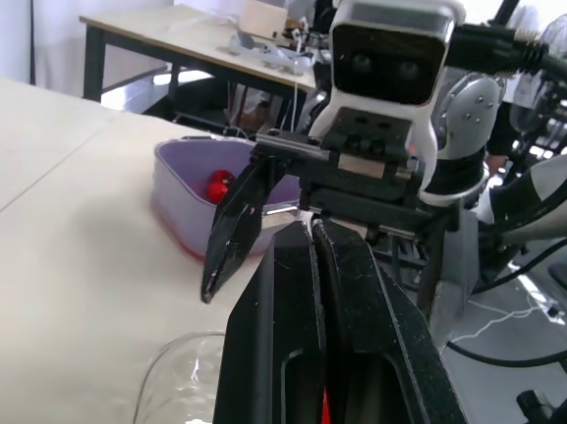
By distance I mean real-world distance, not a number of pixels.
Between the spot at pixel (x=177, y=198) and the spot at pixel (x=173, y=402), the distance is 183 millimeters.
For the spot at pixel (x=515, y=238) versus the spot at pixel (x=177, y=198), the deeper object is the spot at pixel (x=177, y=198).
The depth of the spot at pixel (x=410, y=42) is 122 millimeters.
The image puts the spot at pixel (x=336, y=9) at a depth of 128 millimeters.
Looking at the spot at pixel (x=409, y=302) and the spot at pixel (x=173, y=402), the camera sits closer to the spot at pixel (x=409, y=302).
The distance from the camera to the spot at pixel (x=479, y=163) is 280 millimeters.
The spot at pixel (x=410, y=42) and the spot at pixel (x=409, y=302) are 92 millimeters apart.
